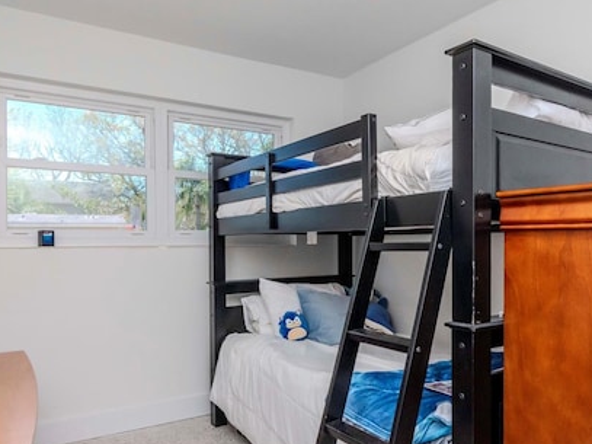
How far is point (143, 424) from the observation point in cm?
305

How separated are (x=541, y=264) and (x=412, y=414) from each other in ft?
1.78

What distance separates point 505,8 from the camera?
98.7 inches

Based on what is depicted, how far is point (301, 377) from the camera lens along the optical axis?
6.99 ft

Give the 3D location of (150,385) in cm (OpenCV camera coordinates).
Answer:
(-91, 103, 311)

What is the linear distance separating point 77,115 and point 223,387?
1857 mm

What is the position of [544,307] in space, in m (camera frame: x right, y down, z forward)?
(0.64, 0.22, 1.19)

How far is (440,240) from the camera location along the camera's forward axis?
1345mm

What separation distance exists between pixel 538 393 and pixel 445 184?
2.16 feet

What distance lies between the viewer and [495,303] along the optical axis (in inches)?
93.1

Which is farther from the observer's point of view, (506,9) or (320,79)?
(320,79)

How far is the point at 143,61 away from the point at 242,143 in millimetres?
826

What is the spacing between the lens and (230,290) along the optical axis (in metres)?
3.13

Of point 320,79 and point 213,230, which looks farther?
point 320,79

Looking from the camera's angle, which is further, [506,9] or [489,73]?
[506,9]

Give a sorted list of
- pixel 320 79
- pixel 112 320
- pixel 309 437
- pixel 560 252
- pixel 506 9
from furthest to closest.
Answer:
1. pixel 320 79
2. pixel 112 320
3. pixel 506 9
4. pixel 309 437
5. pixel 560 252

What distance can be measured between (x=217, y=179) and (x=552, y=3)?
208cm

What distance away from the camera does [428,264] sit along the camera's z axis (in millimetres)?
1340

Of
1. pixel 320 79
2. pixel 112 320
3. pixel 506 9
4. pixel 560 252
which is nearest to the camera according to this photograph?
pixel 560 252

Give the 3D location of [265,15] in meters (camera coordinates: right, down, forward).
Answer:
(-0.16, -1.15, 2.78)

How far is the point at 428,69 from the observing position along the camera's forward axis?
3003 mm

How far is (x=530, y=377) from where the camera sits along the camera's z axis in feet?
3.98

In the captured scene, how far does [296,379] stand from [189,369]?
4.29 feet
